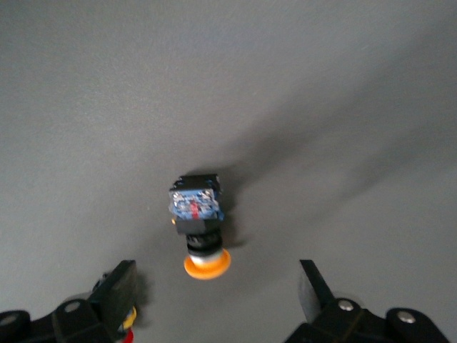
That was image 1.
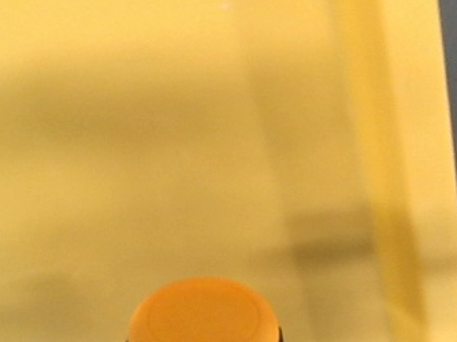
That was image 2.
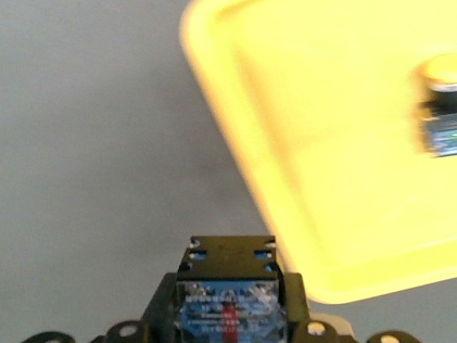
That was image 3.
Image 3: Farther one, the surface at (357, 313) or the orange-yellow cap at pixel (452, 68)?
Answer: the surface at (357, 313)
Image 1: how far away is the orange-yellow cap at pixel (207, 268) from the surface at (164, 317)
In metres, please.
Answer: 0.115 m
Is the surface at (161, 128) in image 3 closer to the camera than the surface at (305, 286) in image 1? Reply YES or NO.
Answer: NO
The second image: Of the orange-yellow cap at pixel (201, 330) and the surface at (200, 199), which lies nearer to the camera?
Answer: the orange-yellow cap at pixel (201, 330)
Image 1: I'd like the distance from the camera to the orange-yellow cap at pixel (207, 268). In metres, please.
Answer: 0.224 m
